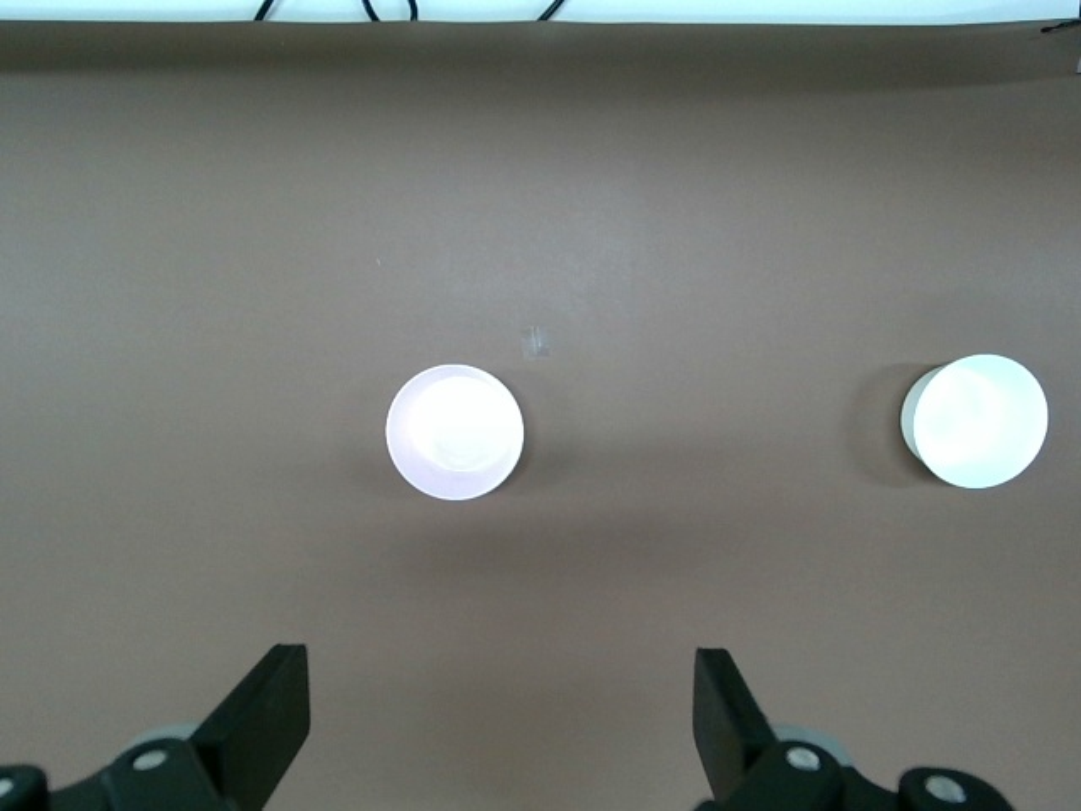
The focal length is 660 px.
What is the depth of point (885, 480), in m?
0.61
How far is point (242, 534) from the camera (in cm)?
62.0
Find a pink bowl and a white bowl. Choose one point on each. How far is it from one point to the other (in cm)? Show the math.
Pink bowl: at (453, 433), depth ≈ 60.7 cm
White bowl: at (978, 421), depth ≈ 59.7 cm
Difference across the image ≈ 48.4 cm
Depth difference = 60.7 - 59.7 = 1.0 cm
Distance = √(difference across the image² + depth difference²) = √(48.4² + 1.0²) = 48.4 cm
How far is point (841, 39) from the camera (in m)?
0.57
